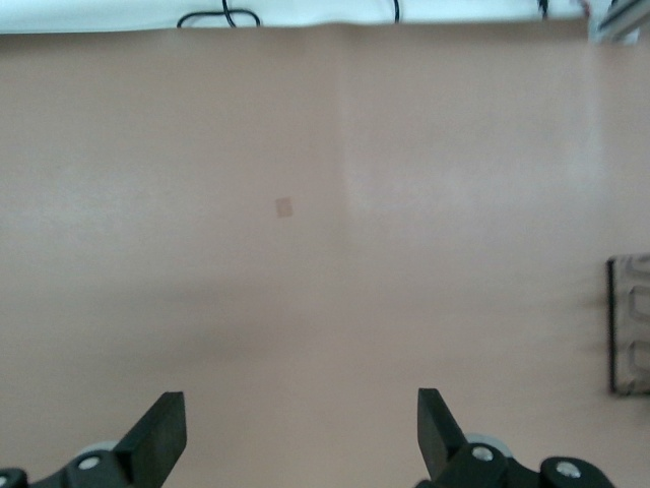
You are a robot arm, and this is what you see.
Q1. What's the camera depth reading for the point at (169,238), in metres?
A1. Roughly 0.632 m.

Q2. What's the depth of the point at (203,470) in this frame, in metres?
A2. Roughly 0.646 m.

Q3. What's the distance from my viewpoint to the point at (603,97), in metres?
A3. Roughly 0.623 m.

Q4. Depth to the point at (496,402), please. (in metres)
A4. Roughly 0.642 m.

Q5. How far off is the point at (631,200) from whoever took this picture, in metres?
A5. Roughly 0.629 m.

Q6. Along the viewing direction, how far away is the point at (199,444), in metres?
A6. Roughly 0.645 m.

